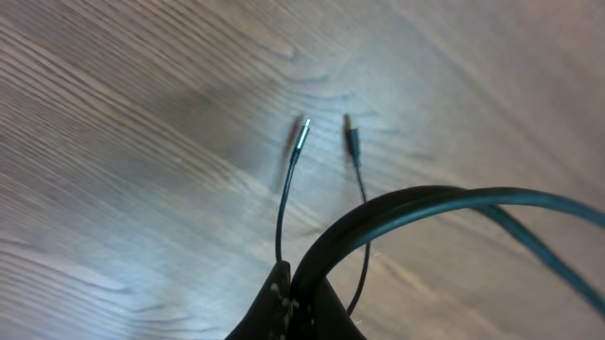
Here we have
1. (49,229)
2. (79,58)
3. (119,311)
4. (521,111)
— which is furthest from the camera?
(521,111)

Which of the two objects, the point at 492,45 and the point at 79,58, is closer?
the point at 79,58

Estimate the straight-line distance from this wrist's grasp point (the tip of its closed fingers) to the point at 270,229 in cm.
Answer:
22.6

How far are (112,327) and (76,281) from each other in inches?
2.36

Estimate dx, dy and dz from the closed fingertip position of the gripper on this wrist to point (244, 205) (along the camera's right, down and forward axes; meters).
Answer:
(-0.058, 0.001, 0.211)

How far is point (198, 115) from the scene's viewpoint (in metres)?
0.281

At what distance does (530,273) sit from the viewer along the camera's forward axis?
15.41 inches

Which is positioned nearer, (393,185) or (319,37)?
(319,37)

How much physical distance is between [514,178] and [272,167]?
0.282m

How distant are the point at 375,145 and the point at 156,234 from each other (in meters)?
0.236

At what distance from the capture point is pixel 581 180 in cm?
37.4

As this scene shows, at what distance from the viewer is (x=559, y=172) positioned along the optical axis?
365mm

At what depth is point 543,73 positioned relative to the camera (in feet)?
1.095

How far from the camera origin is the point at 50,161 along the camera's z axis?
10.53 inches

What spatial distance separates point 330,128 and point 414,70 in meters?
0.104

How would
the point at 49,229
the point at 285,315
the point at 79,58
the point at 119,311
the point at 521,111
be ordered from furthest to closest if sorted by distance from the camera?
the point at 521,111, the point at 119,311, the point at 49,229, the point at 79,58, the point at 285,315

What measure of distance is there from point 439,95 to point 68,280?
0.412 m

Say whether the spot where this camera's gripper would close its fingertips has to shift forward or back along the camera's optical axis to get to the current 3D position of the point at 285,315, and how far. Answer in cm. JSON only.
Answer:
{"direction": "back", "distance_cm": 3.0}

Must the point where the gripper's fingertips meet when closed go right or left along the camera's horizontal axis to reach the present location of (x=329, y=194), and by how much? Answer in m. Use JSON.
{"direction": "right", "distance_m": 0.028}

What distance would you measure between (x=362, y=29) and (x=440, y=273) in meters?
0.290

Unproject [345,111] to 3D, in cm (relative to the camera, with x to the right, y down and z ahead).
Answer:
(4.1, -5.8, 30.5)

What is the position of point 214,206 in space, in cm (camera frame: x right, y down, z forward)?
(-8.8, 3.5, 30.1)

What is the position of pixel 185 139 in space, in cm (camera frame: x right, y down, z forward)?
(-10.9, -2.9, 28.3)

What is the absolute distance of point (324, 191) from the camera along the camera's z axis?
31.8 centimetres

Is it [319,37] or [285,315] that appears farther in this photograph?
[319,37]

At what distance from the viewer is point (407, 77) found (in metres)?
0.308

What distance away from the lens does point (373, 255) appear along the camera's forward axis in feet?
1.132
